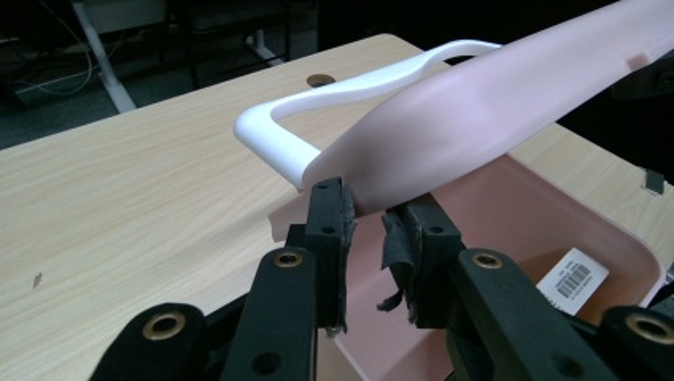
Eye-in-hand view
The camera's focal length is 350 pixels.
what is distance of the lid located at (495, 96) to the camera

8.9 centimeters

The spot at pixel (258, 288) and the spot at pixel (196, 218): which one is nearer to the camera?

the spot at pixel (258, 288)

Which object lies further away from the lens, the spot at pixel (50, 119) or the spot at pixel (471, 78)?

the spot at pixel (50, 119)

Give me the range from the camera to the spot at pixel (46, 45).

166.3 centimeters

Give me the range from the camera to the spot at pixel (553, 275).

25.1 centimeters

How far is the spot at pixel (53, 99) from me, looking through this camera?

150.5 centimeters

